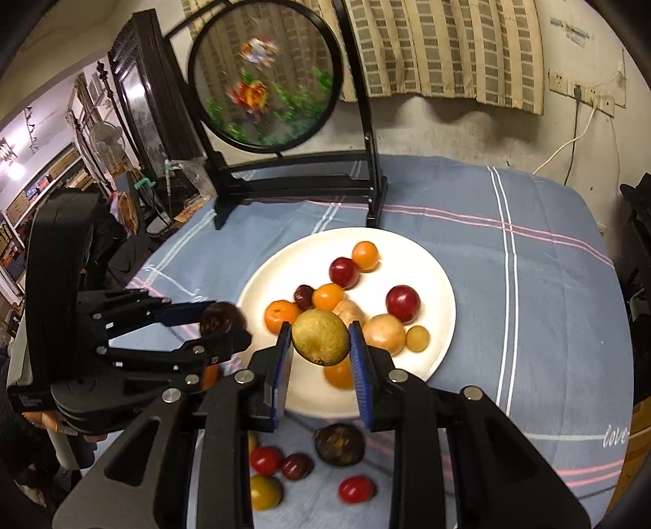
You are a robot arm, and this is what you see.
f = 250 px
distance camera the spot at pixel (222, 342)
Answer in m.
About 0.152 m

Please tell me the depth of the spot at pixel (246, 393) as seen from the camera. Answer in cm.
About 7.2 cm

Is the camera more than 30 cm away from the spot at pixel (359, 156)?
Yes

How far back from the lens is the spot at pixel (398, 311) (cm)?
About 24.8 cm

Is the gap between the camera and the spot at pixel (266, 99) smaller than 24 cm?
No

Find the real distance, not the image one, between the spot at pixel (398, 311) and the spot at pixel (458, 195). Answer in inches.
About 10.5 in

